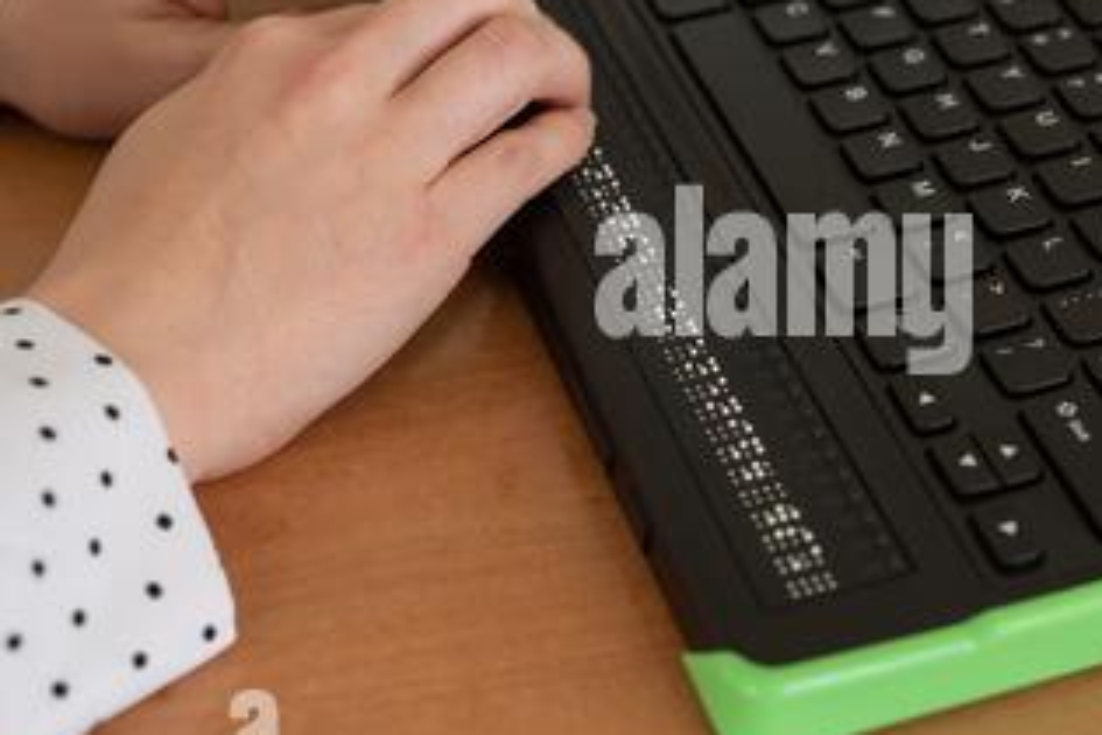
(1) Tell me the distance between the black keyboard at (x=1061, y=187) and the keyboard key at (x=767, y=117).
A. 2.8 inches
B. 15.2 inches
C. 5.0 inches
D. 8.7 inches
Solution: A. 2.8 inches
